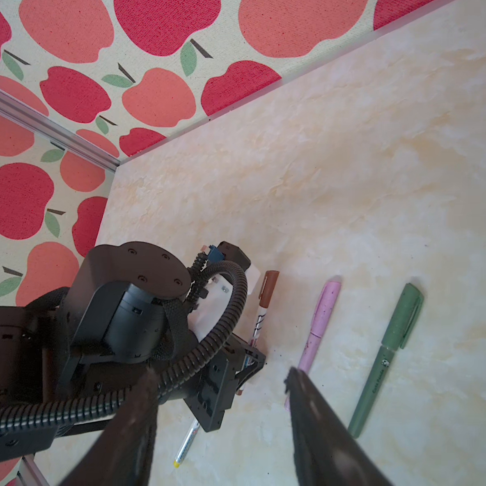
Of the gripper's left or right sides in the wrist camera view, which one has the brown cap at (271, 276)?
Right
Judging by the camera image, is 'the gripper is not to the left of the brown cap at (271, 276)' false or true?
False
